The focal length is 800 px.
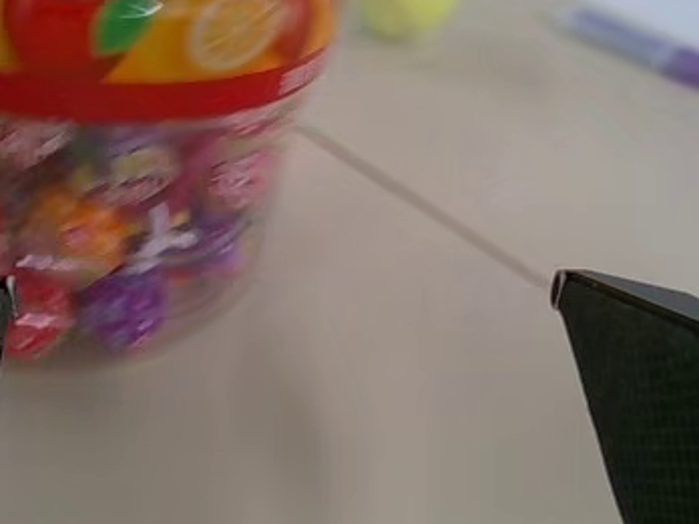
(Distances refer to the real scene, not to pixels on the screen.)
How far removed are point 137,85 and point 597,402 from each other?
0.090 meters

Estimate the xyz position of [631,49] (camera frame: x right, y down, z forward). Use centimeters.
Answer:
(17.8, -13.6, 52.6)

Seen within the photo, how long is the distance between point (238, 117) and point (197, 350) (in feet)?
0.231

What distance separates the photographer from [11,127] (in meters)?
0.137

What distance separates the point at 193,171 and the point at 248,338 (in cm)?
6.3

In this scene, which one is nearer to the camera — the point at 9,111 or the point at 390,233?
the point at 9,111

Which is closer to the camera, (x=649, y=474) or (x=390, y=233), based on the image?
(x=649, y=474)

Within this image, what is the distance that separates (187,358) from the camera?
198 mm

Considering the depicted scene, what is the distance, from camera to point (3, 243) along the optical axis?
15.5cm

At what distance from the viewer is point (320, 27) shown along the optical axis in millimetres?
164

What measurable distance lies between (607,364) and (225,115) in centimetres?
9.0

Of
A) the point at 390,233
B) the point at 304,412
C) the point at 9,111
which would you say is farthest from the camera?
the point at 390,233

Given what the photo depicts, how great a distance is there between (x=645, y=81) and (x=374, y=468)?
0.382 metres

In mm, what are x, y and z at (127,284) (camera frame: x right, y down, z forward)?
(-48, 5, 169)

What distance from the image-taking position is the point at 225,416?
0.618 feet

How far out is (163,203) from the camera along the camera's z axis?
0.530 feet

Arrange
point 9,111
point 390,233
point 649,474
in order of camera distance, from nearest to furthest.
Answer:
point 649,474 → point 9,111 → point 390,233

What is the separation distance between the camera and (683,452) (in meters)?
0.079

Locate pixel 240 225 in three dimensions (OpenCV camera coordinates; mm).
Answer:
(-26, -9, 186)

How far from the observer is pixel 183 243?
17.2 centimetres

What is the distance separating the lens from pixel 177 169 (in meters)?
0.158

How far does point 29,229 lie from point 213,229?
41 millimetres

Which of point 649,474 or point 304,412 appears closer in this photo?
point 649,474
